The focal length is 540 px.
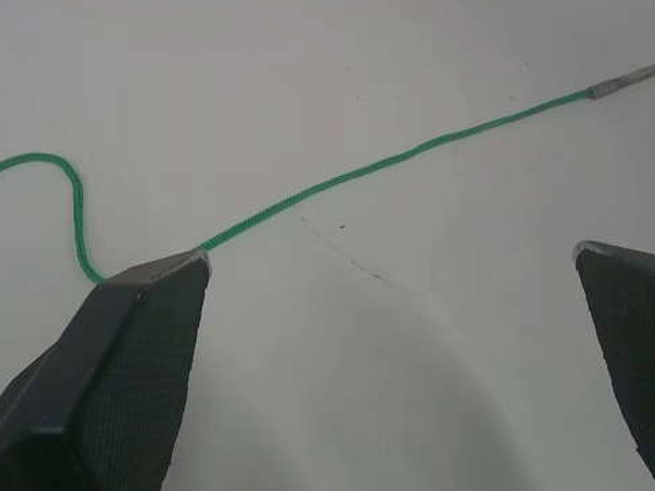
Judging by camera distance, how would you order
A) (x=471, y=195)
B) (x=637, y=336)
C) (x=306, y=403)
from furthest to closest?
(x=471, y=195) > (x=306, y=403) > (x=637, y=336)

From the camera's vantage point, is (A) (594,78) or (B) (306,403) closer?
(B) (306,403)

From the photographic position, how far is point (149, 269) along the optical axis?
3.43 inches

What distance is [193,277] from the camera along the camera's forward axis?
3.67 inches

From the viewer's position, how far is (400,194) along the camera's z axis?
0.198 metres

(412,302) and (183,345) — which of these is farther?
(412,302)

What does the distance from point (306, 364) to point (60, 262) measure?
0.087m

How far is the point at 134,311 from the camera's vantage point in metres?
0.070

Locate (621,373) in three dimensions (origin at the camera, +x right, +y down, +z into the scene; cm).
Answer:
(4.8, 2.1, 8.6)

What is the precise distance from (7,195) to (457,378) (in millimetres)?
165

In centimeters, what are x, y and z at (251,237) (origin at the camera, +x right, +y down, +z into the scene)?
(-2.6, -0.3, 18.3)

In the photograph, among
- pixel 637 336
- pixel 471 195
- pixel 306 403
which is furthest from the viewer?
pixel 471 195

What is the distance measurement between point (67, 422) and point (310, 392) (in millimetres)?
97

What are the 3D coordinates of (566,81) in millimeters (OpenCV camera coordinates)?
(112, -77, 243)

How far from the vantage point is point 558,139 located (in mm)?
219

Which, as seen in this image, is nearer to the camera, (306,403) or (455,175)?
(306,403)

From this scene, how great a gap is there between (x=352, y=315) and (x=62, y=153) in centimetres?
12.9

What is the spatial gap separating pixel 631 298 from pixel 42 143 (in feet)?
0.680

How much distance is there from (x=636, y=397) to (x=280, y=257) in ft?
0.386

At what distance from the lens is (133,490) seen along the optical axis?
0.228ft

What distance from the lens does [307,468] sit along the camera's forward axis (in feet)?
0.449

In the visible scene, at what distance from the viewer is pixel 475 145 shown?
0.710 feet

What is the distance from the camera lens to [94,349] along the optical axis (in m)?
0.064
